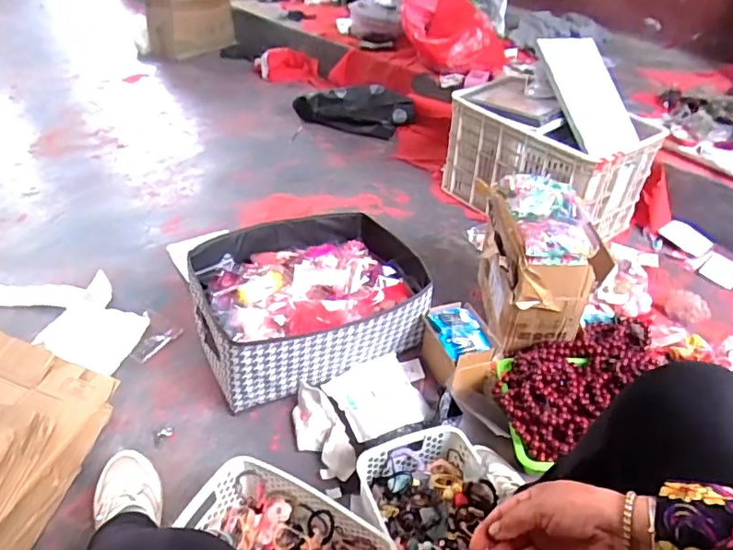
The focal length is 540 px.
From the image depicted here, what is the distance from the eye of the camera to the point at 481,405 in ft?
3.189

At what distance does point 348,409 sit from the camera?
3.208 feet

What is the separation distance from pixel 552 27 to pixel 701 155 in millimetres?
1116

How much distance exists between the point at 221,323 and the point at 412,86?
5.486ft

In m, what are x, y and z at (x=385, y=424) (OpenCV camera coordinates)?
(0.036, 0.265, 0.953)

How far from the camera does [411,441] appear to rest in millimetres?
869

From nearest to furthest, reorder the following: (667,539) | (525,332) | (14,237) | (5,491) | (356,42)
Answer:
(667,539), (5,491), (525,332), (14,237), (356,42)

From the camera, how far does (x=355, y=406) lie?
3.222 ft

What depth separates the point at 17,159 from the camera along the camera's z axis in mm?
1844

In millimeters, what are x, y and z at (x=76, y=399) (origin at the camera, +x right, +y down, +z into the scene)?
(-492, 211, 941)

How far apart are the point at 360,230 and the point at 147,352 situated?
0.522 meters

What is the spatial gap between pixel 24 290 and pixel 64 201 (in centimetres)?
46.3

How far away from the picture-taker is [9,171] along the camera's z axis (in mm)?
1781

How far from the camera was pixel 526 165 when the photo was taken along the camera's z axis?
1.408 m

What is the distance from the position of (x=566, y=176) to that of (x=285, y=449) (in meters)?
0.942

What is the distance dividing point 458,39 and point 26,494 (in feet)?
5.906

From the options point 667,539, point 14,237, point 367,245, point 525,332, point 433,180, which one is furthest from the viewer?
point 433,180

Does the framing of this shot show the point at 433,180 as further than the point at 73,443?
Yes

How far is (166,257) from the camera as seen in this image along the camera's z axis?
1418mm

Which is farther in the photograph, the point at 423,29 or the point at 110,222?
the point at 423,29

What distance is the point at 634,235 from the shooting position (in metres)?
1.571

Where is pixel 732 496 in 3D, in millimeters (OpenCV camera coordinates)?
(289, 175, 407)

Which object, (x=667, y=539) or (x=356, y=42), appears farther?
(x=356, y=42)
